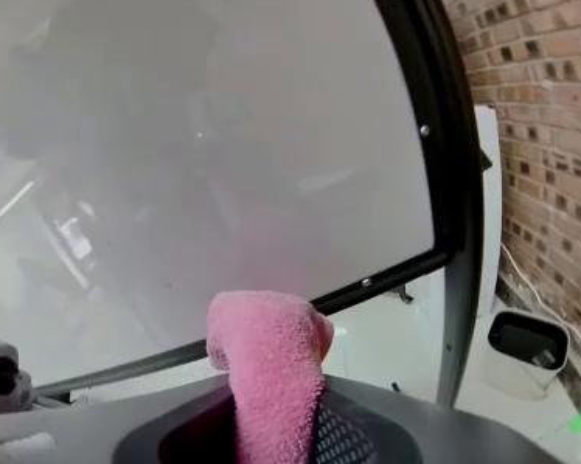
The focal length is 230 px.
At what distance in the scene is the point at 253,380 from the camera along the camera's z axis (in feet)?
0.247

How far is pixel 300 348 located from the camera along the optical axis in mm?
85

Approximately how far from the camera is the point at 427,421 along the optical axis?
57mm

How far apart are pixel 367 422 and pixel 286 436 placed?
2.9 cm

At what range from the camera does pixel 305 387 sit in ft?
0.248

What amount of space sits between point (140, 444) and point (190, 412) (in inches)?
0.76

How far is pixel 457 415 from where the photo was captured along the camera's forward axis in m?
0.058

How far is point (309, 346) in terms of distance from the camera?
0.088m

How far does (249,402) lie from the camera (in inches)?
2.83

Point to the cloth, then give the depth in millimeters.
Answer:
[271, 365], 78 millimeters

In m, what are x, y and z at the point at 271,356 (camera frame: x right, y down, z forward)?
(-0.007, 0.046, 0.080)

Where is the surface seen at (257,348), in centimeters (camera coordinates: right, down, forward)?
(-1.2, 4.4, 8.2)

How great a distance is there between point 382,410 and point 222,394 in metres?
0.056

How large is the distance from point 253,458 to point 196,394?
0.106 ft

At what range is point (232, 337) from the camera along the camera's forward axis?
0.290 ft
